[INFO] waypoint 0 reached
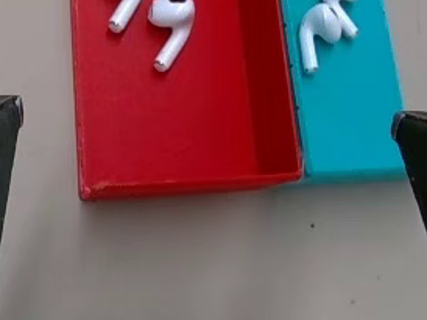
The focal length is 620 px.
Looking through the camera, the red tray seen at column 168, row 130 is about 23.3 centimeters away.
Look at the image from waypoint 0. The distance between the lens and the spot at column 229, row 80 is 24.6 centimeters.
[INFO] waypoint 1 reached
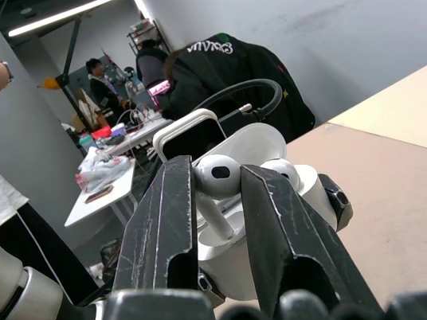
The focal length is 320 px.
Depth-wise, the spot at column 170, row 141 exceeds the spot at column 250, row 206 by 11.3 centimeters.
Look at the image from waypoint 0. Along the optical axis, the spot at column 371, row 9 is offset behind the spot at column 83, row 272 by 6.5 centimeters.
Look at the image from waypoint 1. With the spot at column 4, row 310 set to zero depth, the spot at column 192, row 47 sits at 103.0 centimeters.
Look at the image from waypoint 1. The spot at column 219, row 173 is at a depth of 10.0 centimeters.
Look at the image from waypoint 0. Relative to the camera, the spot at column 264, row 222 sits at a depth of 24.4 centimeters.
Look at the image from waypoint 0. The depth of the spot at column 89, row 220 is 21.8 centimeters.
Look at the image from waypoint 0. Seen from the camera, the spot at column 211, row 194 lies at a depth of 23.8 centimeters.
